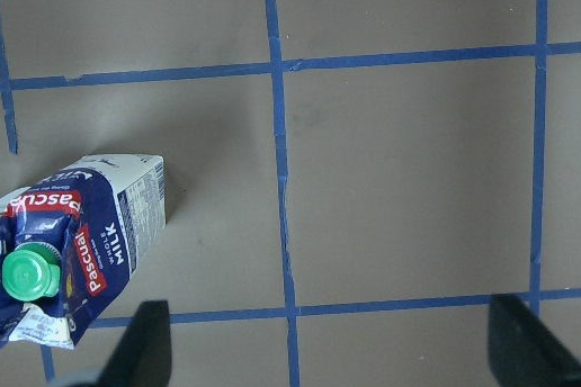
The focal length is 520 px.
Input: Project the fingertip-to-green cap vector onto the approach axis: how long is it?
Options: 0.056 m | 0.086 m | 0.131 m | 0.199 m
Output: 0.131 m
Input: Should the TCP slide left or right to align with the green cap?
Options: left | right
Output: left
